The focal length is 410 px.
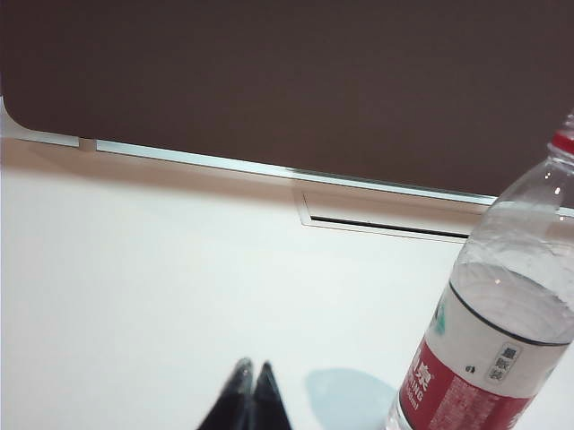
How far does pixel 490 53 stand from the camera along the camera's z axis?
1.915 feet

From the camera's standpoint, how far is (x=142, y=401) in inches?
10.75

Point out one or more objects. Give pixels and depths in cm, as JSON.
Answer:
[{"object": "bottle", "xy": [503, 322], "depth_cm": 19.2}]

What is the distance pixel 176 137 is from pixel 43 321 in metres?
0.375

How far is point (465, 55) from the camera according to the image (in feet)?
1.913

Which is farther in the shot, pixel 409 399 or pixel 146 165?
pixel 146 165

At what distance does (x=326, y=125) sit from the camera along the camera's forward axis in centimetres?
63.4

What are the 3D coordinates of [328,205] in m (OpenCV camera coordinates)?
(0.052, -0.016, 0.615)

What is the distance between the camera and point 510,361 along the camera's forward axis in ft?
0.642

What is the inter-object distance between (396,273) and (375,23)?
0.338 meters

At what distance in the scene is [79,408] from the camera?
26.1 centimetres

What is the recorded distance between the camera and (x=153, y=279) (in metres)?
0.388

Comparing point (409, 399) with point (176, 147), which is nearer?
point (409, 399)

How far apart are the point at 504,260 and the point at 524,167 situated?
0.586 metres

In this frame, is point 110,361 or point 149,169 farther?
point 149,169

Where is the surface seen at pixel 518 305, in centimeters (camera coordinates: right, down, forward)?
(10.3, 4.1, 18.9)

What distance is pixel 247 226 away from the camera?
51.3 cm

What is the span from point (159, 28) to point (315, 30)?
0.210m
